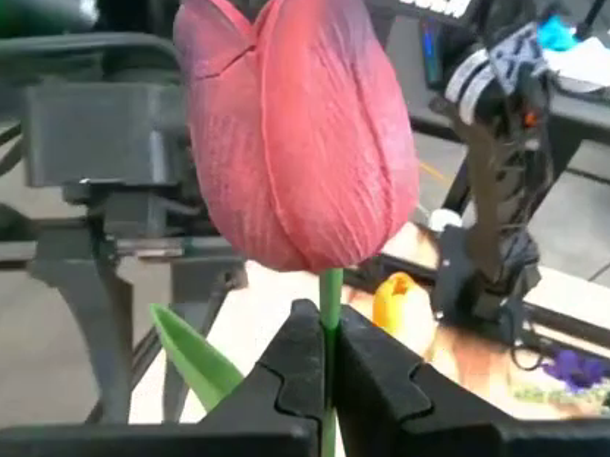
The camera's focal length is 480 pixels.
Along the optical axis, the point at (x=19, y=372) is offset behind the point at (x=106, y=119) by 119.2cm.
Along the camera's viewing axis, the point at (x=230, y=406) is 6.0cm out.
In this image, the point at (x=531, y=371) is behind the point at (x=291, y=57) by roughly 53.8cm.
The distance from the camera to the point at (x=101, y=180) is 15.0cm.
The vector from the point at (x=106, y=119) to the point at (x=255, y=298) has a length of 50.6cm.
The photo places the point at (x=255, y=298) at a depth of 63.6cm.
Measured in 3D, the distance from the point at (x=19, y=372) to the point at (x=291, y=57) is 157.8cm.
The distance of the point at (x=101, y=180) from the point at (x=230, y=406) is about 11.2cm.
